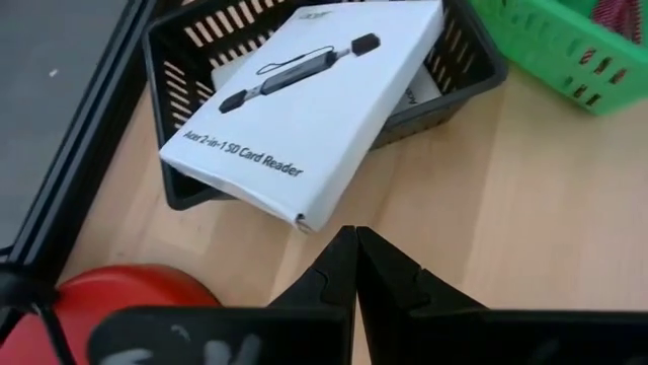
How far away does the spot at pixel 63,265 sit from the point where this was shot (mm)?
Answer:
approx. 211 mm
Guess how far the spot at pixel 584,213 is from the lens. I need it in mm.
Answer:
approx. 154 mm
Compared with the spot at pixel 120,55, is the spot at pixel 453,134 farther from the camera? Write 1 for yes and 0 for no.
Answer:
0
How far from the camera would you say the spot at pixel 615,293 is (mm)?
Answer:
approx. 143 mm
